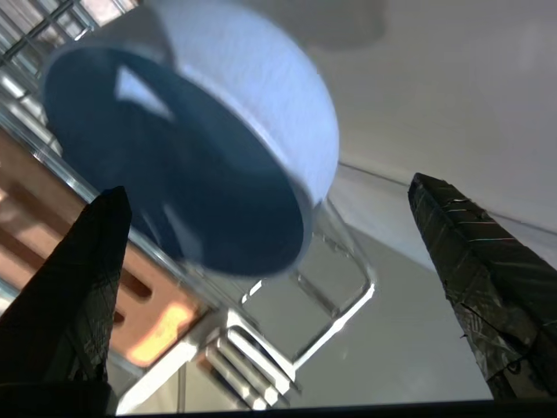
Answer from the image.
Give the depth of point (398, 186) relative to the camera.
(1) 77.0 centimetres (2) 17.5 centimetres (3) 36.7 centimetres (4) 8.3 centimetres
(3)
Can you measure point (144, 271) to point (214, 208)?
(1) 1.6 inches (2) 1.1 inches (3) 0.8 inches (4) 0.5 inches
(1)
